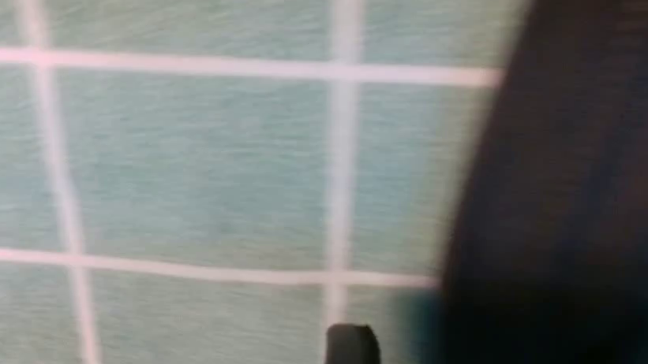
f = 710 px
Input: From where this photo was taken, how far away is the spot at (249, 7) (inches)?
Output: 4.2 in.
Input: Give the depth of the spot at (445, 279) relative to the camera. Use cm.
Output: 13.0 cm.
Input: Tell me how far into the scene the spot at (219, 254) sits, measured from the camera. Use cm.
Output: 12.8 cm.
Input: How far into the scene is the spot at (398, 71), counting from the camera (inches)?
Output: 4.4 in.
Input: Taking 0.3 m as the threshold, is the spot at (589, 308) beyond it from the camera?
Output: No.
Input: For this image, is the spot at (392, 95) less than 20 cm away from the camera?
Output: Yes.
